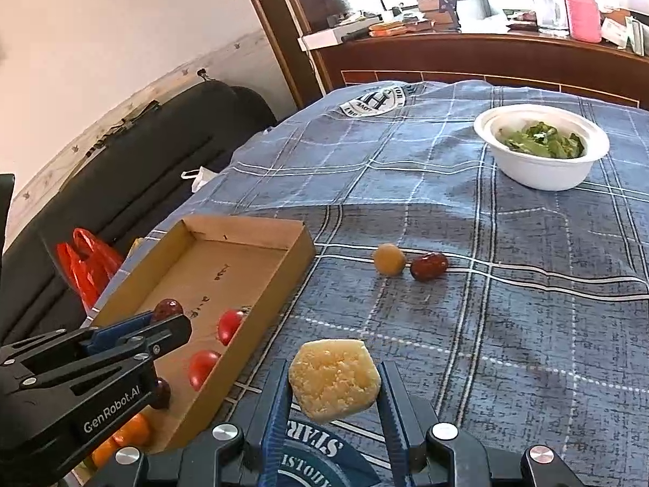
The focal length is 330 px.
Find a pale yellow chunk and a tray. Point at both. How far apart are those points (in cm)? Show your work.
Pale yellow chunk: at (334, 388), depth: about 10.3 cm
Tray: at (268, 236), depth: about 33.7 cm
Offset across the image: about 10.6 cm
Depth offset = 33.7 - 10.3 = 23.4 cm
Distance = sqrt(offset across the image^2 + depth offset^2) = sqrt(10.6^2 + 23.4^2) = 25.7 cm
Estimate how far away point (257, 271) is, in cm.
32.7
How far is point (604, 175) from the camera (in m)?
0.266
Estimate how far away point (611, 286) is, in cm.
18.7
